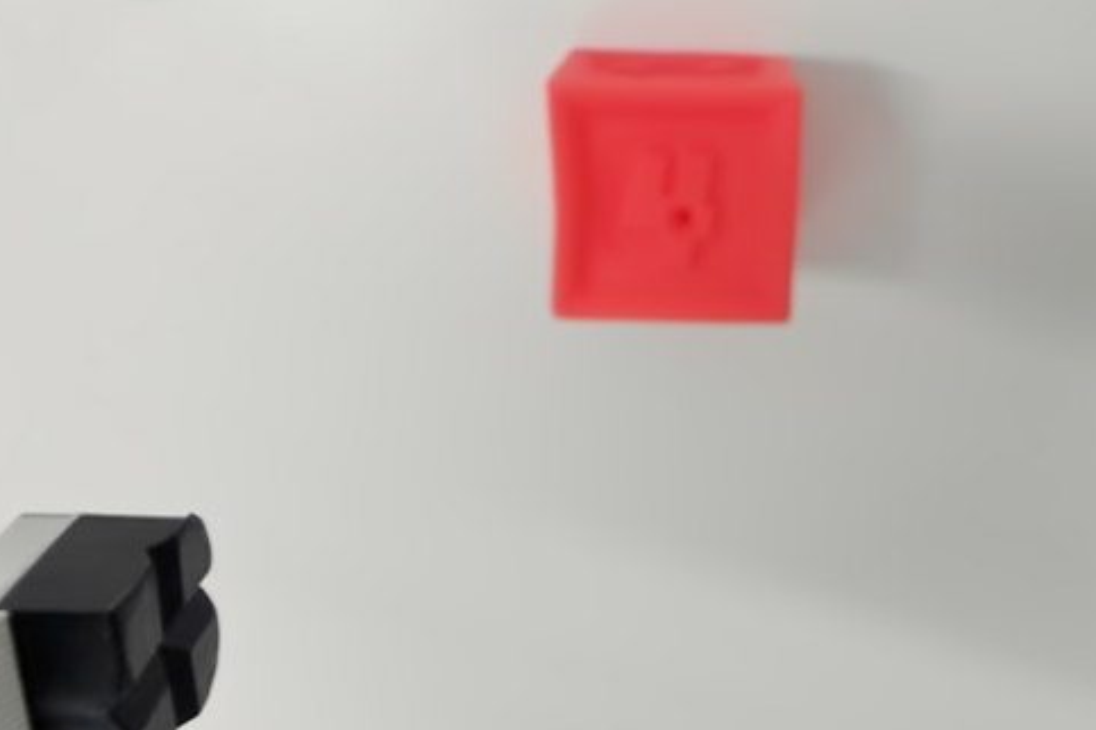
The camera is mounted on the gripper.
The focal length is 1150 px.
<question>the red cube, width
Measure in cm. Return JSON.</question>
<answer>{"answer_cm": 5.2}</answer>
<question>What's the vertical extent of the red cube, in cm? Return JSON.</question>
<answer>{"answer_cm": 4.9}</answer>
